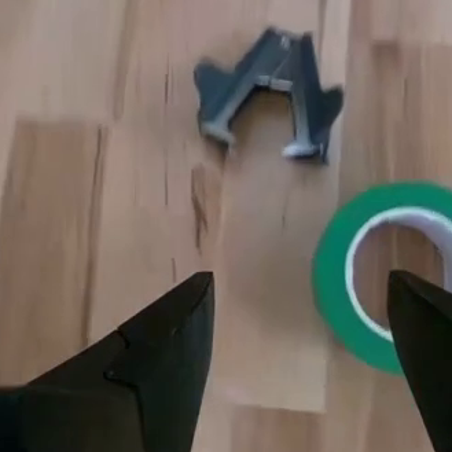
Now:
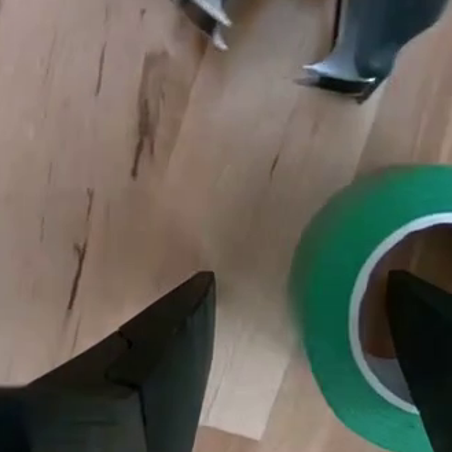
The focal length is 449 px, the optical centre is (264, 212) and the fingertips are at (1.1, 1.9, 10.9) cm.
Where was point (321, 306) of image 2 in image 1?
[330, 288]
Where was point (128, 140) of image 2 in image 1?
[190, 227]
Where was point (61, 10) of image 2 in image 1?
[138, 160]
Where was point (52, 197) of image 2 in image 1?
[150, 274]
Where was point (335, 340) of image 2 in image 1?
[343, 306]
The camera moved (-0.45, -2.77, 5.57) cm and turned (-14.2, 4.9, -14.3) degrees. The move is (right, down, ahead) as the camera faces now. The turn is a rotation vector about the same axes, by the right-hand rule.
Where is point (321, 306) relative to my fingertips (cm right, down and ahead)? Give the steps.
Same point in image 1: (330, 288)
Lens distortion: small
Corrected for the turn = (330, 288) rotated by (14.2, -4.9, 14.3) degrees = (284, 186)
Shift in y = 186 - 306 = -120 px
Pixels from centre = 186 - 212 = -26 px
Depth = (focal length * move down - pixels from centre * move ahead) / shift = (449 * (-2.77) - (-26) * 5.57) / (-120) = (-1243.73 - (-144.82)) / (-120) = -1098.91 / (-120) = 9.2 cm
Right of the camera = (x - centre x) * depth / focal length = (321 - 264) * 9.2 / 449 = 1.2 cm
Down from the camera = (y - centre y) * depth / focal length = (306 - 212) * 9.2 / 449 = 1.9 cm
From the fingertips = (right, down, depth) - fingertips = (1.2, 1.9, 9.2) - (1.1, 1.9, 10.9) = (0.1, 0.0, -1.7) cm
Between the fingers? yes
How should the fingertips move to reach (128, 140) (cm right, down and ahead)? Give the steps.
Same point in image 1: (190, 227)
Lens distortion: small
Corrected for the turn = (190, 227) rotated by (14.2, -4.9, 14.3) degrees = (160, 90)
Shift in y = 90 - 140 = -50 px
Pixels from centre = 90 - 212 = -122 px
Depth = (focal length * move down - pixels from centre * move ahead) / shift = (449 * (-2.77) - (-122) * 5.57) / (-50) = (-1243.73 - (-679.54)) / (-50) = -564.19 / (-50) = 11.3 cm
Right of the camera = (x - centre x) * depth / focal length = (128 - 264) * 11.3 / 449 = -3.4 cm
Down from the camera = (y - centre y) * depth / focal length = (140 - 212) * 11.3 / 449 = -1.8 cm
From the fingertips = (right, down, depth) - fingertips = (-3.4, -1.8, 11.3) - (1.1, 1.9, 10.9) = (-4.5, -3.7, 0.4) cm
Between the fingers? no
